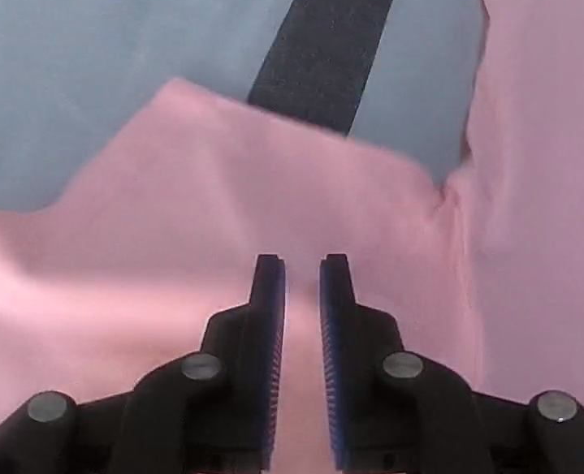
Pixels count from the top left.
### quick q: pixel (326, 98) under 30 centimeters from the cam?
yes

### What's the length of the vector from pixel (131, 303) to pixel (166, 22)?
13.6 centimeters

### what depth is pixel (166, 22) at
21.1 centimeters

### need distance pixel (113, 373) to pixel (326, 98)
12.9 centimeters

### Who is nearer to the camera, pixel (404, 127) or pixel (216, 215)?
pixel (216, 215)

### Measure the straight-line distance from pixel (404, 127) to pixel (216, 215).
8.3 centimeters

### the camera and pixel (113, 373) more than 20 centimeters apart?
no

